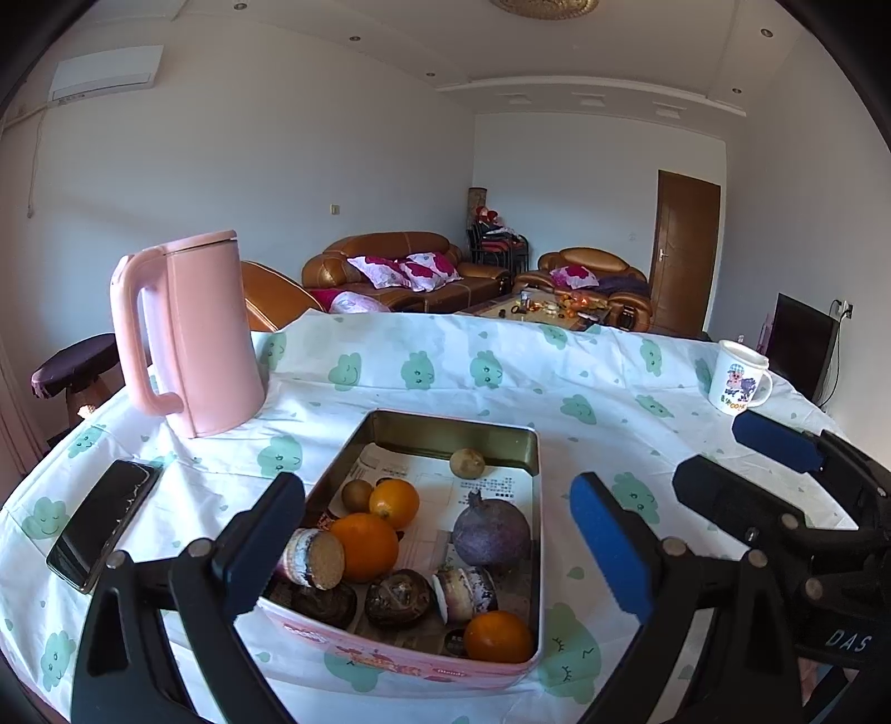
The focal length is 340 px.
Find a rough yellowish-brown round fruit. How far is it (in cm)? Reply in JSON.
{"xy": [468, 463], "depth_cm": 27.7}
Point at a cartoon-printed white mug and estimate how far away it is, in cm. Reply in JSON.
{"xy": [728, 375], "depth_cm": 37.2}
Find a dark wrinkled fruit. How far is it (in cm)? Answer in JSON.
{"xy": [490, 534], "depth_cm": 18.2}
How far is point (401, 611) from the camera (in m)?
0.155
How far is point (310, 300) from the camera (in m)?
1.238
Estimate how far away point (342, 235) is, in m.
2.799
